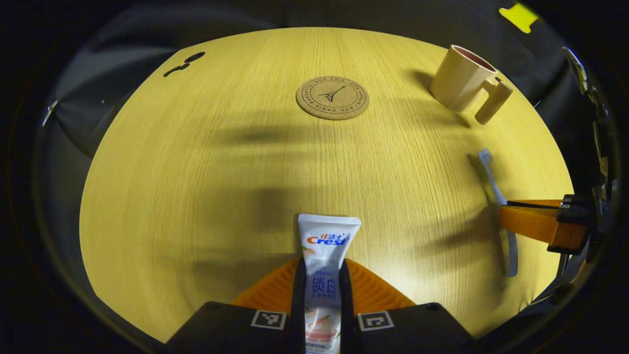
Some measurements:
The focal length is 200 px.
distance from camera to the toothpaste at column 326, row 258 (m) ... 0.122
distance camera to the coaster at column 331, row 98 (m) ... 0.227
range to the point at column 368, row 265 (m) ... 0.143
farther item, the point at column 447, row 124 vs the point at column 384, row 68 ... point at column 384, row 68
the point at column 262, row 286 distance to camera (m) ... 0.091
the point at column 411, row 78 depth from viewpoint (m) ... 0.269
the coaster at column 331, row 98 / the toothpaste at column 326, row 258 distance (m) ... 0.205
